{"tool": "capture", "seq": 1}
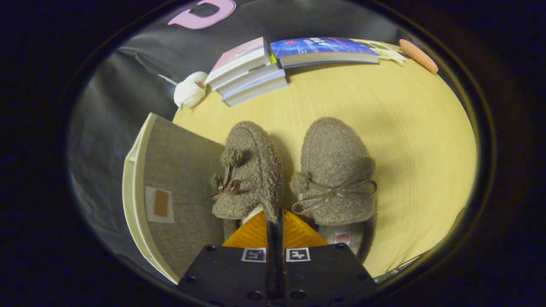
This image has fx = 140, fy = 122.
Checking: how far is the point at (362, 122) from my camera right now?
around 18.4 centimeters
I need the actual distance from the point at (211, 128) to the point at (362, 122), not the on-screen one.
around 34.0 centimeters
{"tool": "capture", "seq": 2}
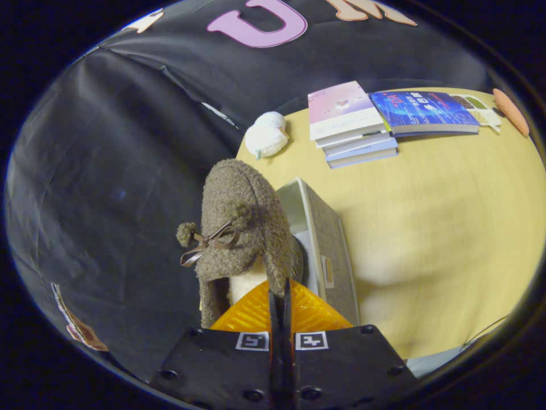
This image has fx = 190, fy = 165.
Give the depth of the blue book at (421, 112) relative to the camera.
around 26.3 centimeters
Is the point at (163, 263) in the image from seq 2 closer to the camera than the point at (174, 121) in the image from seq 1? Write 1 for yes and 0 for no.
0
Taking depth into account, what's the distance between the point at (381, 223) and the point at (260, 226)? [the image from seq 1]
around 14.8 centimeters
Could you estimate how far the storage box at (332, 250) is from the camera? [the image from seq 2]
around 21.8 centimeters
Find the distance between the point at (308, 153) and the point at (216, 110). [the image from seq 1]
around 33.6 centimeters
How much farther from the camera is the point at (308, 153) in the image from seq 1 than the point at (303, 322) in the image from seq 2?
6.6 centimeters
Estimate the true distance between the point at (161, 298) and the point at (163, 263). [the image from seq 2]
around 16.7 centimeters
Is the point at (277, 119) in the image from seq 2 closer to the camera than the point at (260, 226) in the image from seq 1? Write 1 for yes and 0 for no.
0
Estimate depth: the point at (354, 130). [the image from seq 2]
around 31.7 centimeters
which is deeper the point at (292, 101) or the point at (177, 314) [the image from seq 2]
the point at (292, 101)
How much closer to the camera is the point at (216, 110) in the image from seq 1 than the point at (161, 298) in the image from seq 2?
17.5 centimeters
